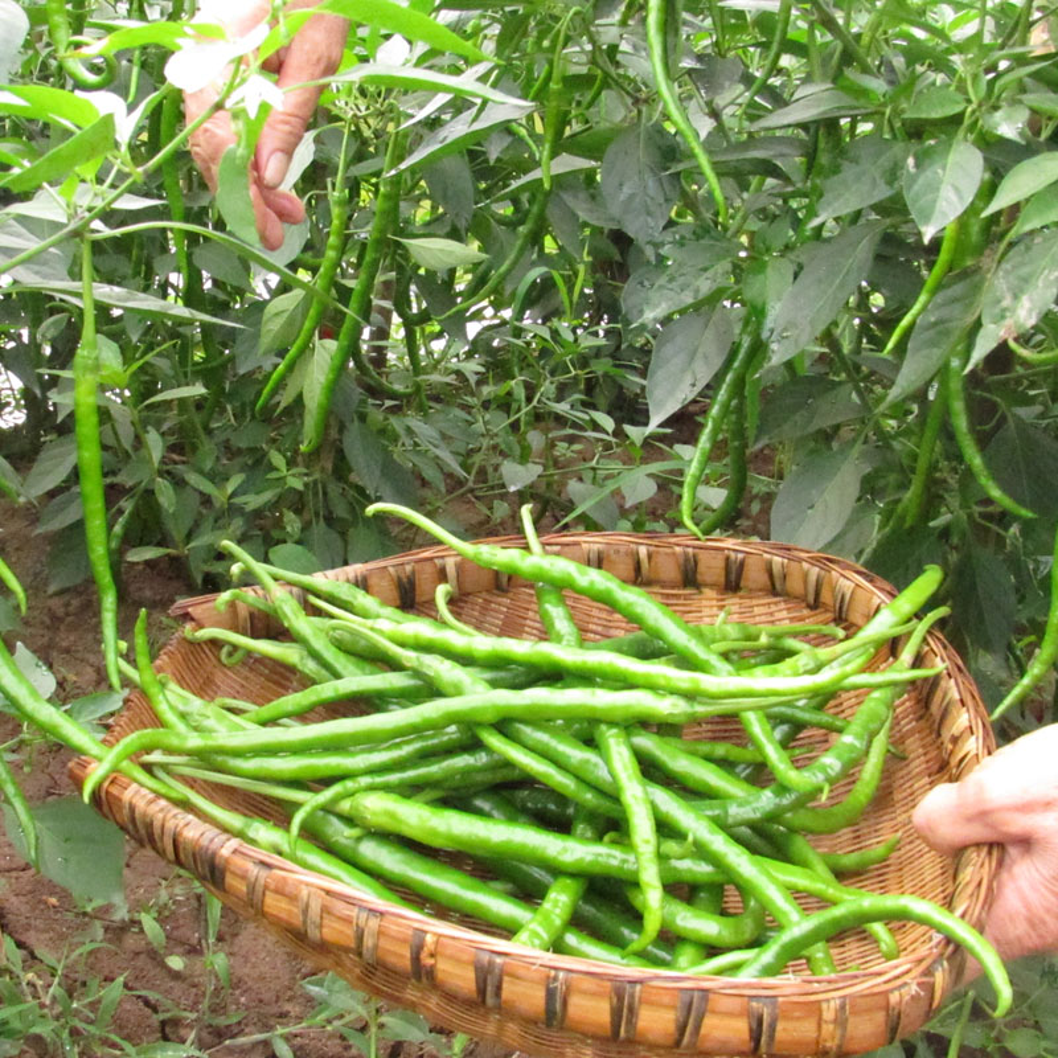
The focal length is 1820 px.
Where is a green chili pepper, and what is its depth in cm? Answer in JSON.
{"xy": [93, 470], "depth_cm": 97.9}
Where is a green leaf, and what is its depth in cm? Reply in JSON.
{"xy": [127, 302], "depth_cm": 96.3}
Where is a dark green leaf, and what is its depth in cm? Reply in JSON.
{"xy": [823, 290], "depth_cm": 95.4}
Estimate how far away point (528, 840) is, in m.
0.936
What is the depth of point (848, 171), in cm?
93.7
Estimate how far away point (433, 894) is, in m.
0.938
